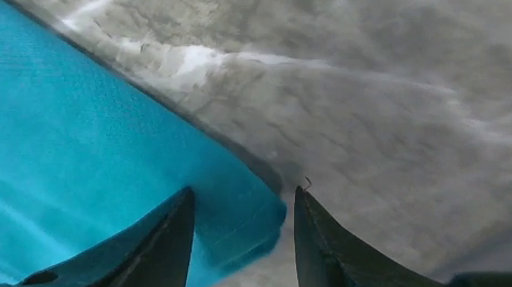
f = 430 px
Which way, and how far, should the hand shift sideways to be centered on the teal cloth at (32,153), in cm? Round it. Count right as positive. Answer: -7
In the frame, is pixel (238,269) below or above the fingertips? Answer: below
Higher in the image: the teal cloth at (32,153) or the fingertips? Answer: the teal cloth at (32,153)
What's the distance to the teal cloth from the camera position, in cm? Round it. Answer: 14
